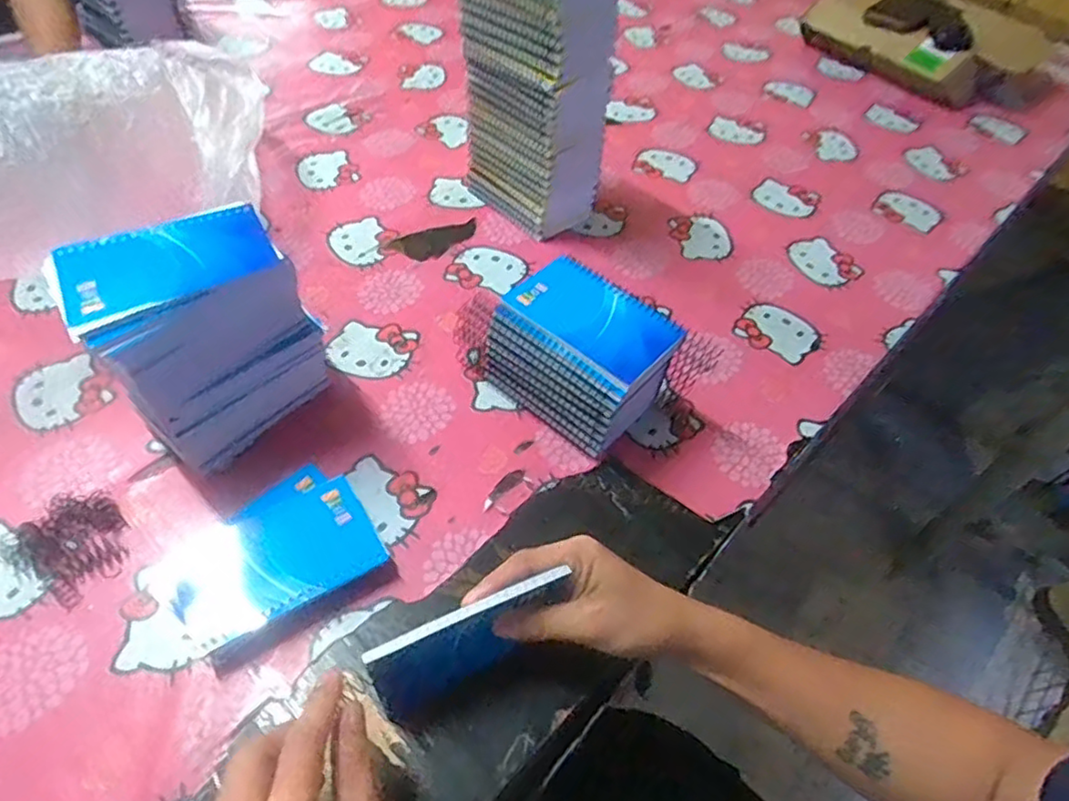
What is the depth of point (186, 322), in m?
0.453
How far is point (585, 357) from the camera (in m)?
0.505
